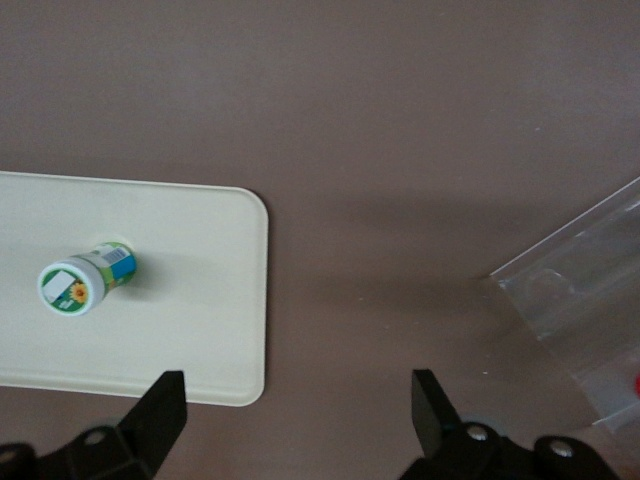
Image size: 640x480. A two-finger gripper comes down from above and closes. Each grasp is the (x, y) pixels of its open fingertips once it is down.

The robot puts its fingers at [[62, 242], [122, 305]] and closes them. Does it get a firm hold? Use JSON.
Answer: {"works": true}

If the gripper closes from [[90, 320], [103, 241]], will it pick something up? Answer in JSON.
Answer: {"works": true}

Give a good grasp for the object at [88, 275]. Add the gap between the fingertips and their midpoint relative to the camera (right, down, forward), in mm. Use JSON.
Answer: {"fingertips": [[64, 247], [107, 311]], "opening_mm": 77, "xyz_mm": [-241, 40, 387]}

